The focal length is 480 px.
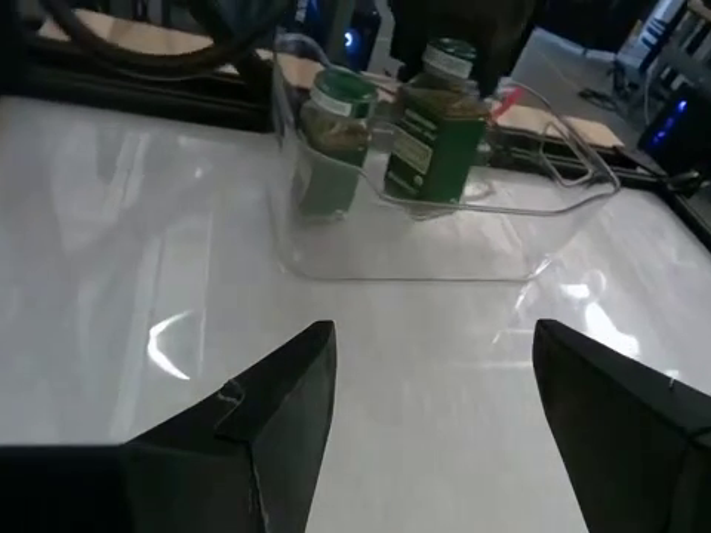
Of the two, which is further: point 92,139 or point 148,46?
point 148,46

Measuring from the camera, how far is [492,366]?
33.6 cm

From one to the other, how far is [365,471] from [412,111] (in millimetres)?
210

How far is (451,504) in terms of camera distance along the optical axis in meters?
0.26

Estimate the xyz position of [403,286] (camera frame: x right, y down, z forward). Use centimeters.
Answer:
(3.7, 1.5, 36.9)

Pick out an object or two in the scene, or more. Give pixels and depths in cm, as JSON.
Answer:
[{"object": "green-labelled oregano jar", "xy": [437, 133], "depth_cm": 28.6}, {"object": "green lid", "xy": [345, 89], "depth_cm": 31.8}]

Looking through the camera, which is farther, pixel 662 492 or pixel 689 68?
pixel 689 68

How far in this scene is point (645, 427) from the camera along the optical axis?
6.4 centimetres

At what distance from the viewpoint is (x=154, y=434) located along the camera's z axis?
0.209ft

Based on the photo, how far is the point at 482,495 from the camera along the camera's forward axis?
0.27m

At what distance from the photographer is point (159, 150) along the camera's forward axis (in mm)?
405

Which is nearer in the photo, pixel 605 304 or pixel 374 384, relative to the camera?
pixel 374 384

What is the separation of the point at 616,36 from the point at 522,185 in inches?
154.52

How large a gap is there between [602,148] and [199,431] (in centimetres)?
70.0

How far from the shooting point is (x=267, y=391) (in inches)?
2.91

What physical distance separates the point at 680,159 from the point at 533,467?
10.686 feet

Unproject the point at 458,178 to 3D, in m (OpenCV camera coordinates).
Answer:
(0.069, -0.059, 0.318)

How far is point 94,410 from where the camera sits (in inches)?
9.88
